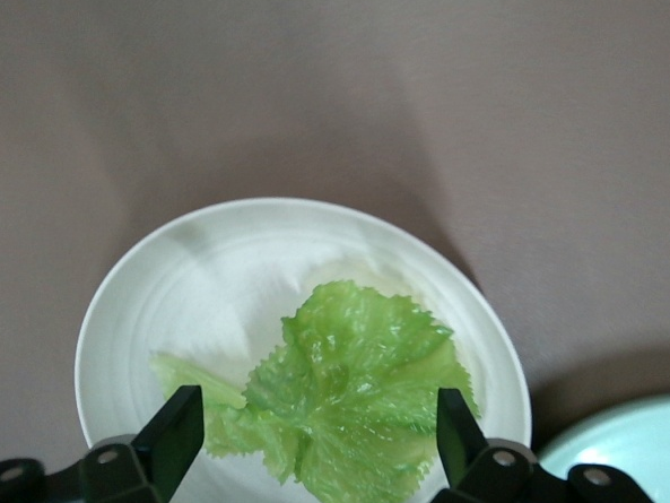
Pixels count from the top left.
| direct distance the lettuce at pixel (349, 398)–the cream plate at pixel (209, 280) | 4 in |
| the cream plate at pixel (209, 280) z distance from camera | 9 in |
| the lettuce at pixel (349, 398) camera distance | 9 in |
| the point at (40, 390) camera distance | 11 in |
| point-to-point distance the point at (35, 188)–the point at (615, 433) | 12 in |
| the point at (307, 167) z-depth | 8 in |
